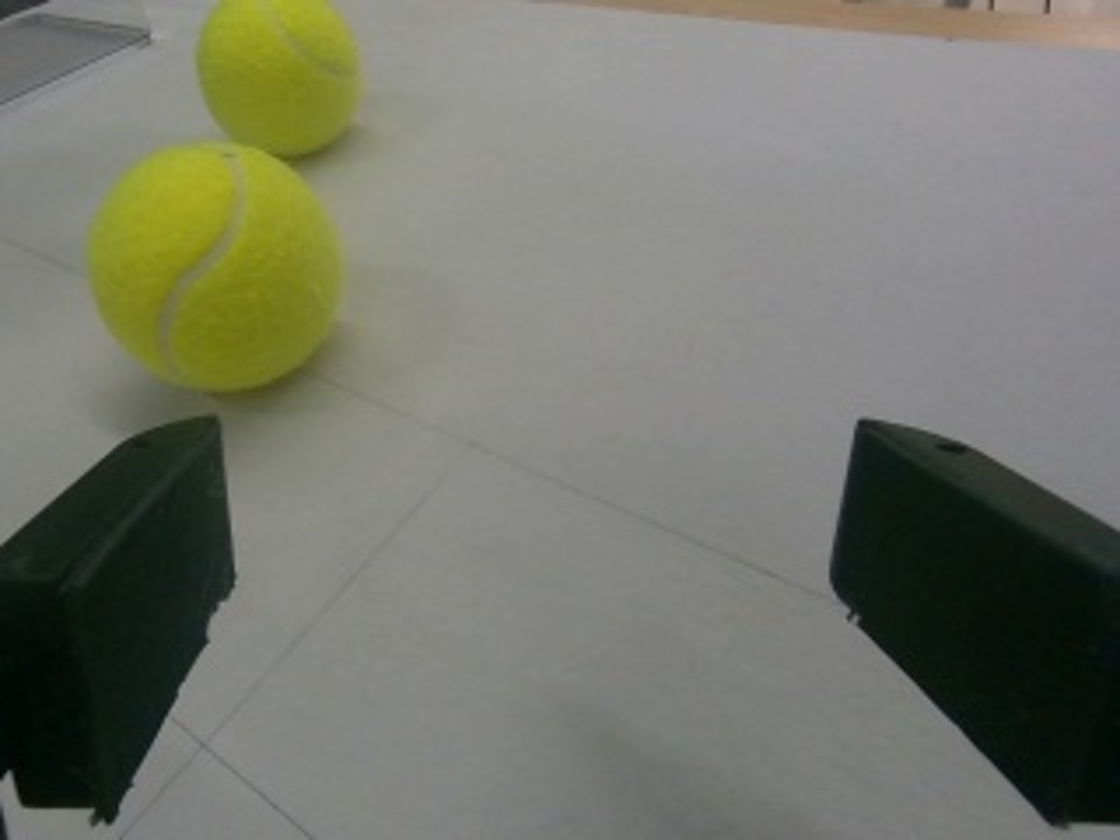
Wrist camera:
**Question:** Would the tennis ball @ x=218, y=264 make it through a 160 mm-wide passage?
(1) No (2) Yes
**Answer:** (2)

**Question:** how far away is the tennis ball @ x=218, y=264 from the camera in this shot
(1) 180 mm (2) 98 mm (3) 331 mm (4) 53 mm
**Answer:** (1)

